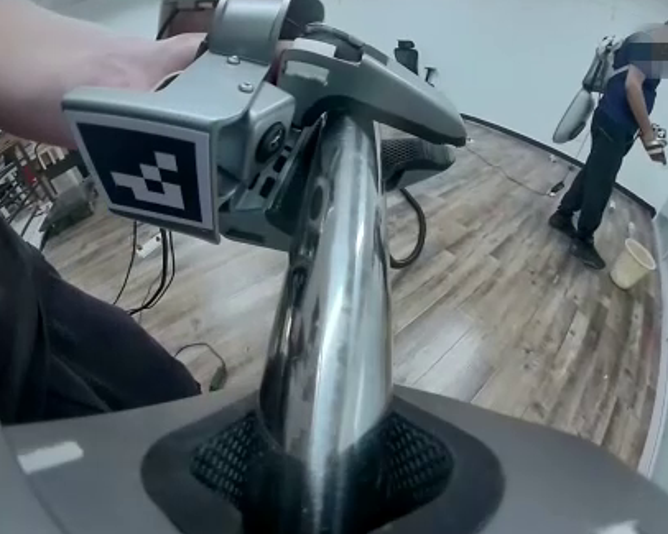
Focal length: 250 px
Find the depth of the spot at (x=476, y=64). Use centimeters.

279.4

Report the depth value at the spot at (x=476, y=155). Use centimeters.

234.8

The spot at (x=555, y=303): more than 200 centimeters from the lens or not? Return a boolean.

False

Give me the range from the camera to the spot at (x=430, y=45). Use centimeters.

309.7

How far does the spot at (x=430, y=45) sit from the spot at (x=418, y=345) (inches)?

180.4

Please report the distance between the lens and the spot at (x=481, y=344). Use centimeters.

96.5

